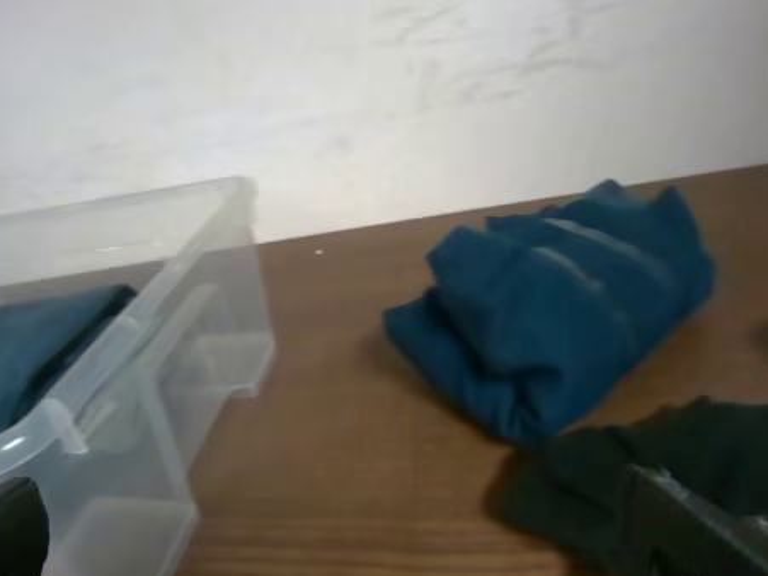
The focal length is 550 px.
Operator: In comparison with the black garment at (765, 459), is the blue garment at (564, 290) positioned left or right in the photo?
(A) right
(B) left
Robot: (B) left
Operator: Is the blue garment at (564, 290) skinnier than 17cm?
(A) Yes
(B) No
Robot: (A) Yes
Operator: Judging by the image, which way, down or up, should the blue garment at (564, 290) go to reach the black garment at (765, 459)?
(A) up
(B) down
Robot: (B) down
